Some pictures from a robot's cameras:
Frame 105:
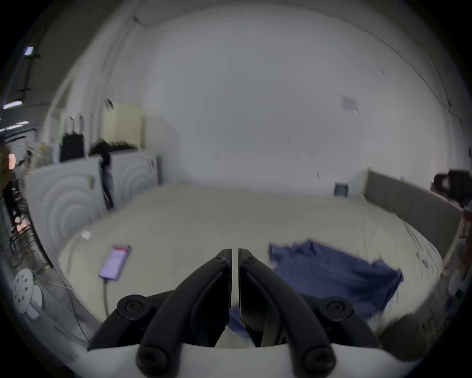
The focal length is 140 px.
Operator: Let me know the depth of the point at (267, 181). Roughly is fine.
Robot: Depth: 1277 mm.
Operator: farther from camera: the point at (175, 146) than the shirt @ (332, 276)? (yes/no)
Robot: yes
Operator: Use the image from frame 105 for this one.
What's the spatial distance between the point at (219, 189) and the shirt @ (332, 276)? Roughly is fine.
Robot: It comes to 964 mm.
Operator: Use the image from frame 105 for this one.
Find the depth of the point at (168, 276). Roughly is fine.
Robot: The depth is 330 mm.
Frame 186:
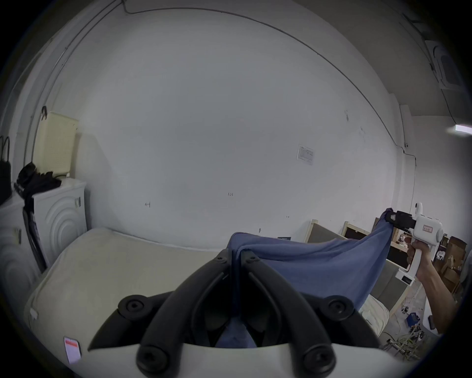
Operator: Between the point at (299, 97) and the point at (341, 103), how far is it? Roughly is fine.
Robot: Best guess: 855 mm.
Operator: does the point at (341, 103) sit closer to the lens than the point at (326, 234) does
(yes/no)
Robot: no
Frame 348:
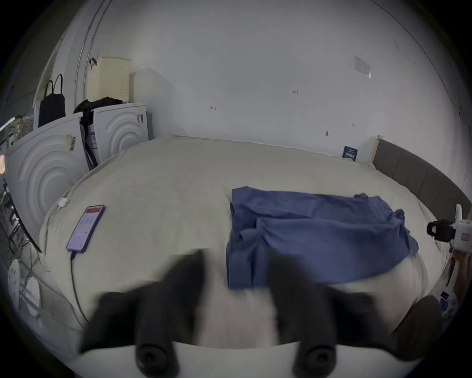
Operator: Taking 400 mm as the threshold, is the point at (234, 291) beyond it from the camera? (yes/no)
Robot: no
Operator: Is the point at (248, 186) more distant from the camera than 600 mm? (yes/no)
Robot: no
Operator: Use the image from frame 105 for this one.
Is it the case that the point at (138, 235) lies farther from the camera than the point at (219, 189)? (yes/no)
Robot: no
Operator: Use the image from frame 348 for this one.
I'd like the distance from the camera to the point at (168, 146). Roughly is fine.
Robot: 776 mm.
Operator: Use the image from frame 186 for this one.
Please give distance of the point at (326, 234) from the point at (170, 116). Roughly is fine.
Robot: About 1710 mm, straight-line.
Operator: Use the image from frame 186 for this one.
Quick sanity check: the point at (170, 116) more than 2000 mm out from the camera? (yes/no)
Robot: no
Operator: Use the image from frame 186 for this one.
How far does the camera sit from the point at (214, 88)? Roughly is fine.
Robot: Close to 959 mm.
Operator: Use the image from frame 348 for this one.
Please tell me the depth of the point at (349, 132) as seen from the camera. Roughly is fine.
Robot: Close to 928 mm.
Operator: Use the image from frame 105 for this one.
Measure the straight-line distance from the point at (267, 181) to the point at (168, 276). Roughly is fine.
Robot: Looks like 1117 mm.
